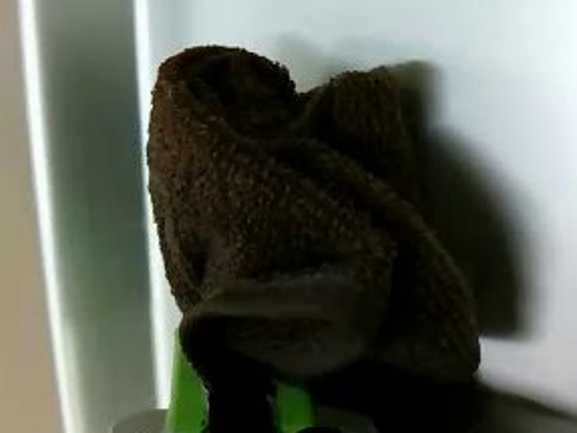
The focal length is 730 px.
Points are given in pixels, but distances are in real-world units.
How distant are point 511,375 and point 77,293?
0.371 ft

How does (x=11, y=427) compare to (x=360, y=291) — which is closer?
(x=360, y=291)

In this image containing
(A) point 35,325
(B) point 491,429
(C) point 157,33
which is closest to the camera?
(B) point 491,429

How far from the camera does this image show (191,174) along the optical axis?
0.119 m

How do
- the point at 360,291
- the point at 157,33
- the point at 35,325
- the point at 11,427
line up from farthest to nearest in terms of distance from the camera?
1. the point at 11,427
2. the point at 35,325
3. the point at 157,33
4. the point at 360,291

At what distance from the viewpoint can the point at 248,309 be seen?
0.108m

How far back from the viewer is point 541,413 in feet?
0.403

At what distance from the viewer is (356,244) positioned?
4.35 inches

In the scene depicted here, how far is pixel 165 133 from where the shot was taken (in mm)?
122

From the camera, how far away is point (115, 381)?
0.198 metres

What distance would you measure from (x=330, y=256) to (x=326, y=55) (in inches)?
1.71

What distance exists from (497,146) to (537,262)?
2.0cm

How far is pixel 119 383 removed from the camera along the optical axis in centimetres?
19.9

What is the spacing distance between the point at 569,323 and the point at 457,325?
0.79 inches

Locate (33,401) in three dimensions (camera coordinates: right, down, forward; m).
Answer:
(-0.099, 0.074, 0.271)

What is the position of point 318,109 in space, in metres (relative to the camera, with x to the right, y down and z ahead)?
(0.005, -0.018, 0.121)

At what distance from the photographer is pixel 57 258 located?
7.17 inches

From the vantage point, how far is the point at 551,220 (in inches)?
4.49

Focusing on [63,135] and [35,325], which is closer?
[63,135]

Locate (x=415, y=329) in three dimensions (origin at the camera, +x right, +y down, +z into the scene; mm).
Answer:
(20, 18, 115)

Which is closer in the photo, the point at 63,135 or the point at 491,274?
the point at 491,274

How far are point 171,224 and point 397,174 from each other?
3.9 cm

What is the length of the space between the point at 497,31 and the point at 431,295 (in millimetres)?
43
